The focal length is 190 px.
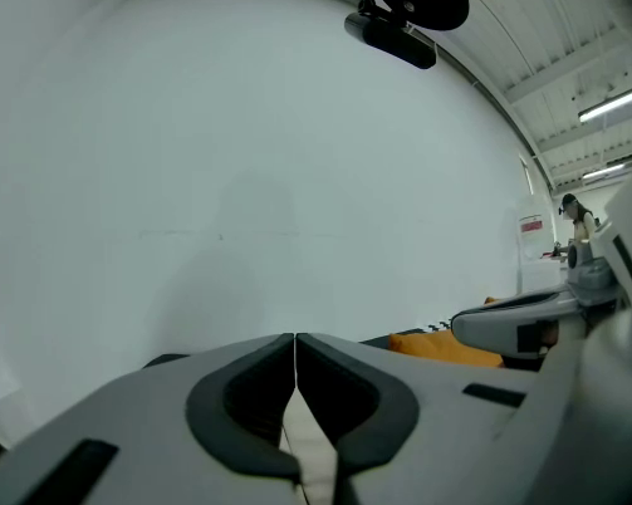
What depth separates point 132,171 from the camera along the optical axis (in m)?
0.32

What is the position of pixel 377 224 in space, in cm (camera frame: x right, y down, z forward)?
(18.8, -8.5, 56.5)

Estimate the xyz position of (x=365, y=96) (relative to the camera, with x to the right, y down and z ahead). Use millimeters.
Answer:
(216, -629, 628)

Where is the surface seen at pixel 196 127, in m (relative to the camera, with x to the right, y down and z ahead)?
(-0.311, -0.335, 0.384)

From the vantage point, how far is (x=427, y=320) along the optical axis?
1.988 ft

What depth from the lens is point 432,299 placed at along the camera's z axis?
0.62m

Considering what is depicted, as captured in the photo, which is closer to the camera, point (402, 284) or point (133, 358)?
point (133, 358)

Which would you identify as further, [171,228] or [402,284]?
[402,284]

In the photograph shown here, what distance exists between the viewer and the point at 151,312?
0.32 meters

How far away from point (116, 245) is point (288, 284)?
1.395 feet

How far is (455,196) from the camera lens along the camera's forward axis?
0.75 m

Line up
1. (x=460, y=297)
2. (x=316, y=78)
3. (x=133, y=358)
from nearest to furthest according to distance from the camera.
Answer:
1. (x=133, y=358)
2. (x=316, y=78)
3. (x=460, y=297)

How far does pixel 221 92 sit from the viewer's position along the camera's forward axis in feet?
1.36

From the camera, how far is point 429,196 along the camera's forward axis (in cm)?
67.1

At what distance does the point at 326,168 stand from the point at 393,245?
0.31m

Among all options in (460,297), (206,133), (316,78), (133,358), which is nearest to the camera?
(133,358)

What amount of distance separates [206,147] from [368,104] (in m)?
0.63

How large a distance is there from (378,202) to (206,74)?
27.32 inches

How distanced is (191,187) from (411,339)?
2.048 ft

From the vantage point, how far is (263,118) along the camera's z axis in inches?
18.09

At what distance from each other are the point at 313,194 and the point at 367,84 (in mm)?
630

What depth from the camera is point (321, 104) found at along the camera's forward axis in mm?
542

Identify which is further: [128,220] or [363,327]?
[363,327]
